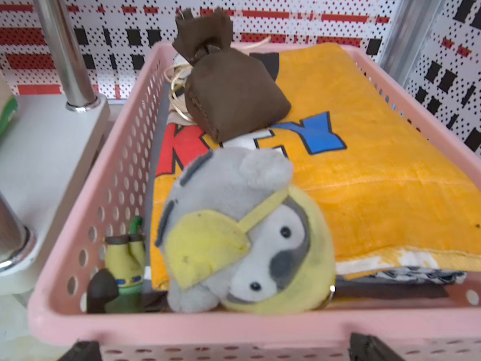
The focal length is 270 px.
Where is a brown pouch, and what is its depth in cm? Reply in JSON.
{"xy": [232, 91], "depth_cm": 20.8}
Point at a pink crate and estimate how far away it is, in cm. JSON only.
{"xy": [253, 329], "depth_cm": 10.8}
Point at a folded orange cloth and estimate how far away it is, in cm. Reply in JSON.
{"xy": [380, 167], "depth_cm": 17.9}
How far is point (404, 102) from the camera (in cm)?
25.5
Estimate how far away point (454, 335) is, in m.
0.111
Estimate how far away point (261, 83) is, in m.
0.221
